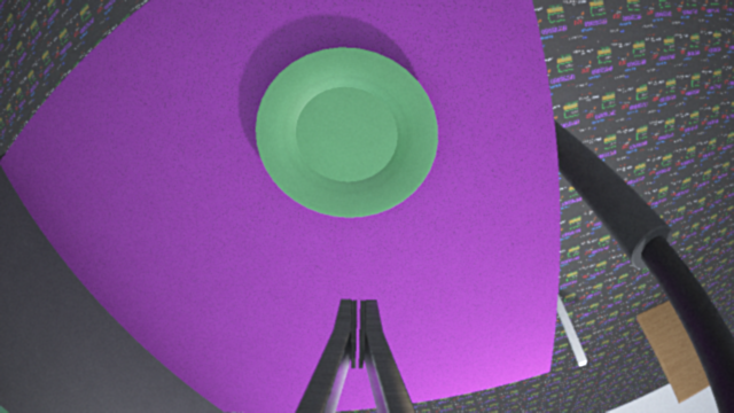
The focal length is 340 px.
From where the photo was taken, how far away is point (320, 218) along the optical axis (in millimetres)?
421

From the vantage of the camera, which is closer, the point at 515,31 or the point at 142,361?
the point at 515,31

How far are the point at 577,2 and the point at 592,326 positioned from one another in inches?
80.18

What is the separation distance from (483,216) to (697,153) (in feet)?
5.94

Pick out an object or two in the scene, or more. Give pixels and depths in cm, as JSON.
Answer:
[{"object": "plate", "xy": [346, 132], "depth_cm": 35.4}]

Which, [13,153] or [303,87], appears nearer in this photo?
[303,87]

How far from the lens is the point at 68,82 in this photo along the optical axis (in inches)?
12.47

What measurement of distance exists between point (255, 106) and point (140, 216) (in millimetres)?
267

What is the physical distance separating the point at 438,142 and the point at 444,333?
1.123 feet

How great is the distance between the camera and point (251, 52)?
12.24 inches

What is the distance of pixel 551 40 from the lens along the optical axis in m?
1.02

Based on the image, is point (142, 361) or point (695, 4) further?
point (695, 4)

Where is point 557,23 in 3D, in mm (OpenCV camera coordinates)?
(696, -667, 982)

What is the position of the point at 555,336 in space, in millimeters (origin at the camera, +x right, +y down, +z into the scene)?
(1290, 890, 1967)

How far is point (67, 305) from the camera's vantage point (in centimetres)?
49.0

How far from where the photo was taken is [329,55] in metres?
0.30

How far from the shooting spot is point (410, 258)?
0.45 meters

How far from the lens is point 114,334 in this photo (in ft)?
1.92
